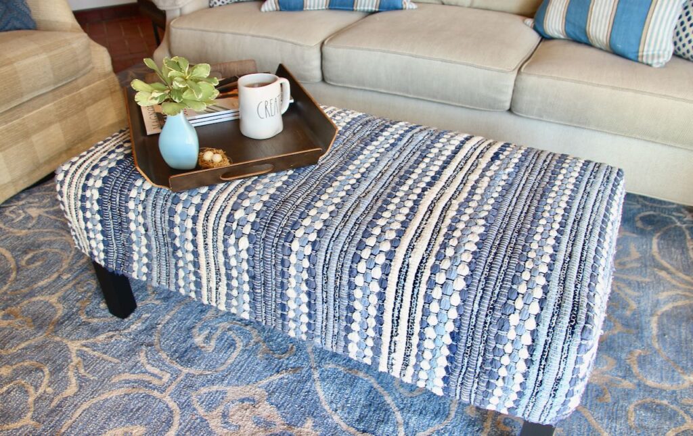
Which is closer to where the photo was taken from, the spot at [297, 57] or the wooden tray at [239, 147]? Answer in JSON. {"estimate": "wooden tray at [239, 147]"}
How far is the spot at [63, 126] from where the picture was taken, in m? Roughly is fine. Answer in JSON. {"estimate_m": 2.2}
From this vantage point, how far off is the sofa seat cushion at [432, 54], in m? Roughly is fine. Answer in JSON. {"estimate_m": 2.1}
